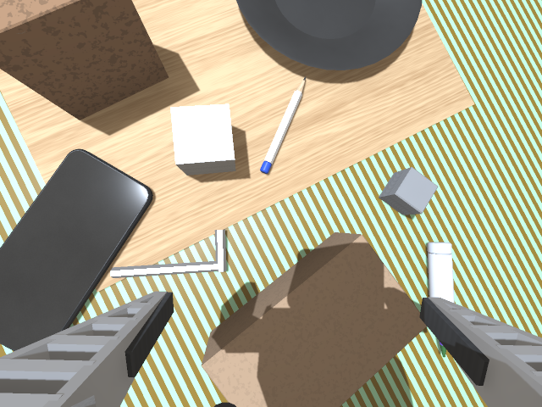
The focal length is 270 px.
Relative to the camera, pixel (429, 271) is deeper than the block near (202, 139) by 4.8 centimeters.
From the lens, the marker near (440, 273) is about 22.8 centimeters away.
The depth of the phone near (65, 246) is 20.3 centimeters.
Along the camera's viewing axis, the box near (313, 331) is 17.4 centimeters out.
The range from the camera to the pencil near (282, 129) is 23.1 centimeters.
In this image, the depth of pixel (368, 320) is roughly 17.9 centimeters.
